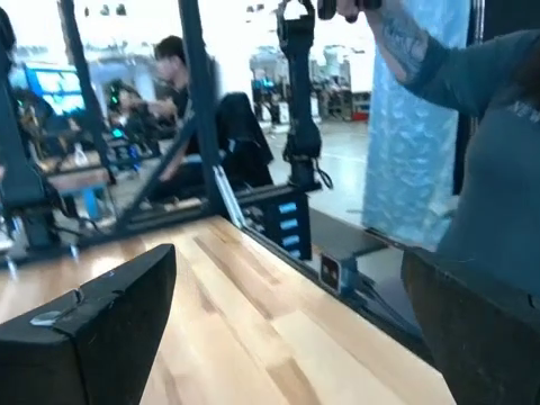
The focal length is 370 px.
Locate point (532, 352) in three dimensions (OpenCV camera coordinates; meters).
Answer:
(0.047, 0.027, 0.066)

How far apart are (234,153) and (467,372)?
215.5 centimetres

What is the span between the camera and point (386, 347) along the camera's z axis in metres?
0.387

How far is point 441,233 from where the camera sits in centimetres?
232.3

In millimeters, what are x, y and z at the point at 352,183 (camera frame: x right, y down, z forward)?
(799, -180, 3566)

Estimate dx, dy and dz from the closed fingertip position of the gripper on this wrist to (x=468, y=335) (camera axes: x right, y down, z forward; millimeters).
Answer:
(37, 10, -27)

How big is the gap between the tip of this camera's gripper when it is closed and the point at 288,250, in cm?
86.8

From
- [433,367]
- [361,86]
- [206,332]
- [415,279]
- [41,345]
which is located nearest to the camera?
[41,345]

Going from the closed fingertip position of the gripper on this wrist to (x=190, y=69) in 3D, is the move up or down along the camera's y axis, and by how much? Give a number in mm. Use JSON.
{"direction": "up", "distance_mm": 300}

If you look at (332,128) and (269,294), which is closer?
(269,294)

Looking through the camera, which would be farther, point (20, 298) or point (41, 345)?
point (20, 298)

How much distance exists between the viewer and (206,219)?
33.21 inches

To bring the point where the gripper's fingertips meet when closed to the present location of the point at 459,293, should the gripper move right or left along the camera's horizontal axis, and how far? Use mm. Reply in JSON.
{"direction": "right", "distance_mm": 36}

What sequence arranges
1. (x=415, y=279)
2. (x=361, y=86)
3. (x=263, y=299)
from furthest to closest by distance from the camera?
(x=361, y=86), (x=263, y=299), (x=415, y=279)

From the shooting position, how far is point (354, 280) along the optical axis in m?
0.458

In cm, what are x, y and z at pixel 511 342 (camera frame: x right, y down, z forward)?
(4.7, 2.7, 7.1)

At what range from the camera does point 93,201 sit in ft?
6.395

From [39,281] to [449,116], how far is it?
217.7 cm

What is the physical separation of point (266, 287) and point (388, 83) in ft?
7.081

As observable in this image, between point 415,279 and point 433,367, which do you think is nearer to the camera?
point 415,279

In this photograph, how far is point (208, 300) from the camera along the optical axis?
0.502 m

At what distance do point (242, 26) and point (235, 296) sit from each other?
395.3 cm

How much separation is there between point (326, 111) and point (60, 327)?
190.98 inches

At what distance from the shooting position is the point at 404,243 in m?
2.508

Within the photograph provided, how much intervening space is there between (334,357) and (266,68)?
4.090 m

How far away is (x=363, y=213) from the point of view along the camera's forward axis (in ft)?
8.891

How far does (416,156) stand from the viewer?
2.318 m
